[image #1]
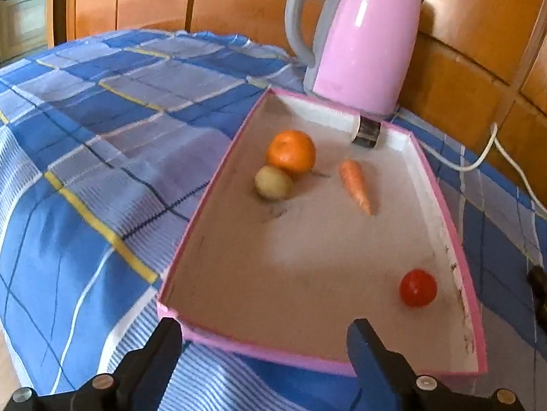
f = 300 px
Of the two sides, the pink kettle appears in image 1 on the right.
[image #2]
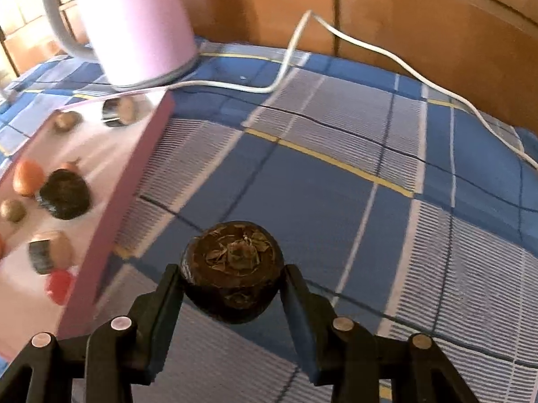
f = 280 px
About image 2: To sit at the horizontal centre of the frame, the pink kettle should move right.
